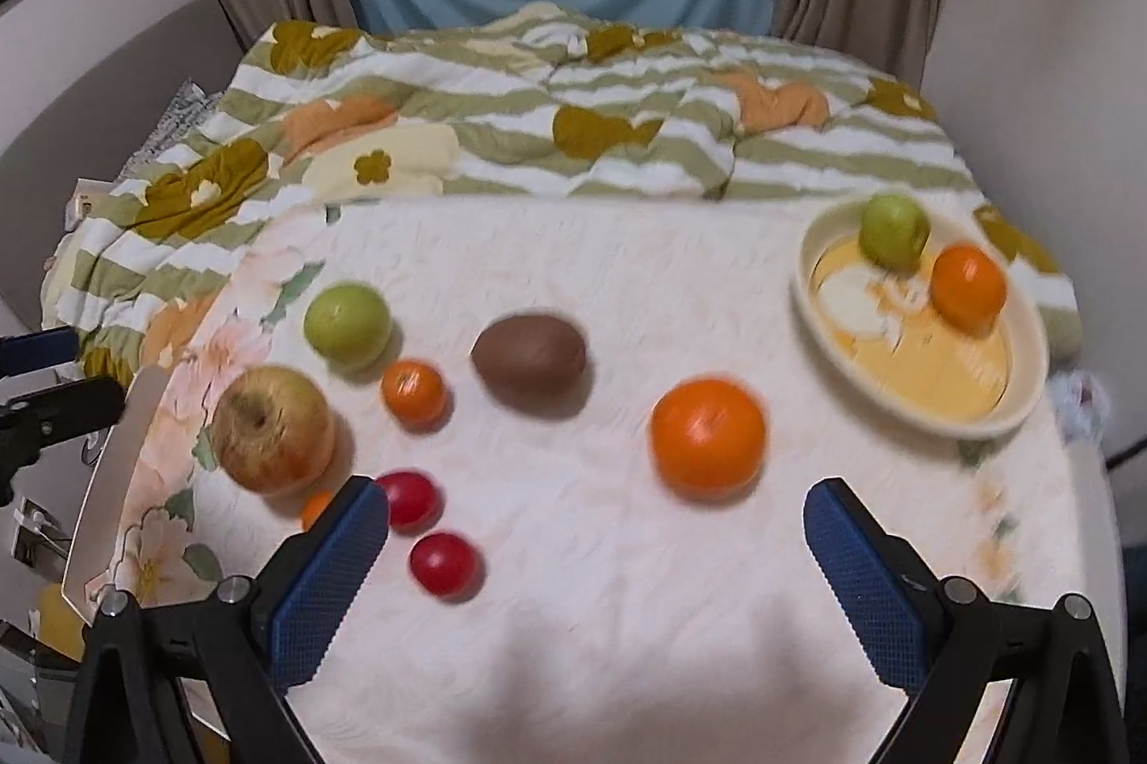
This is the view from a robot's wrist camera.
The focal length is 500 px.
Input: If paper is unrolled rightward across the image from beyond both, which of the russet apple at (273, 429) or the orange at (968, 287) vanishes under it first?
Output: The russet apple
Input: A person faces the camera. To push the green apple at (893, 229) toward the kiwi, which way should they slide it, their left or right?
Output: Right
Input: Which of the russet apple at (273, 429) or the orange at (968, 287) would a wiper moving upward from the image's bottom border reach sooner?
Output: The russet apple
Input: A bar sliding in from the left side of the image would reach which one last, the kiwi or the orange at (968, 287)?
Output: The orange
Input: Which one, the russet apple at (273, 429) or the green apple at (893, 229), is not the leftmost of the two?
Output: The green apple
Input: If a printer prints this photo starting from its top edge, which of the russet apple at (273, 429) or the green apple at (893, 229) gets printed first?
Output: The green apple
